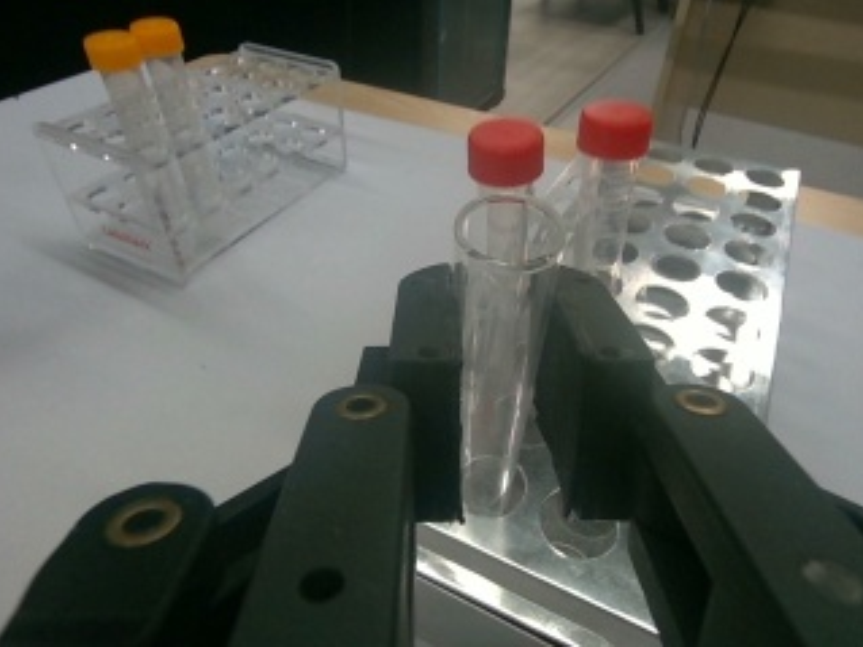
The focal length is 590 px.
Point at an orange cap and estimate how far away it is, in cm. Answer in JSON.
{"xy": [158, 33], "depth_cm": 26.4}
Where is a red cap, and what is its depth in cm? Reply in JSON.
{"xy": [507, 155], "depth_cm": 15.4}
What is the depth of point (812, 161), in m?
1.91
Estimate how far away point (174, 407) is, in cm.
25.6
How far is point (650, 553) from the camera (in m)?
0.08
